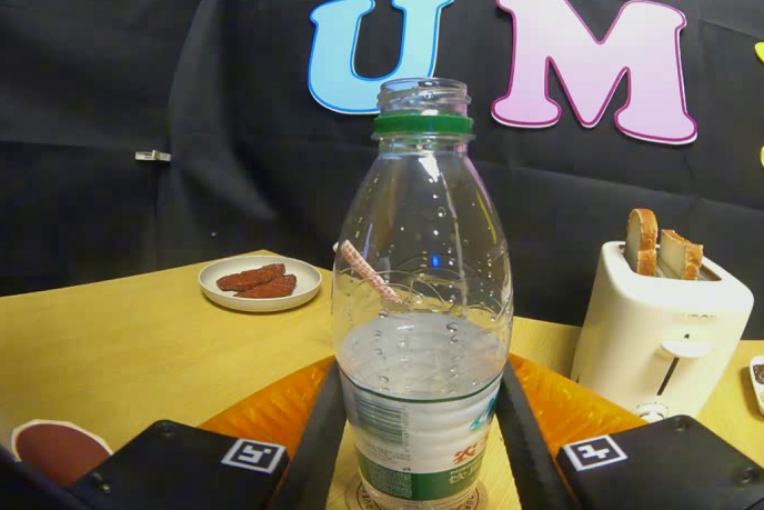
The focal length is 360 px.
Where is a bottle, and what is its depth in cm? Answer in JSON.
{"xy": [421, 306], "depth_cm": 9.6}
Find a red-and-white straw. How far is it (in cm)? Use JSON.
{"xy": [357, 261], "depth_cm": 10.1}
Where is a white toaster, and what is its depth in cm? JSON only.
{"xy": [663, 328], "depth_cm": 17.8}
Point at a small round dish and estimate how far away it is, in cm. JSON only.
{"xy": [223, 267], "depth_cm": 57.9}
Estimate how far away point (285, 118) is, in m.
0.732
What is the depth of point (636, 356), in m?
0.187
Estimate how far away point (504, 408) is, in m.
0.108
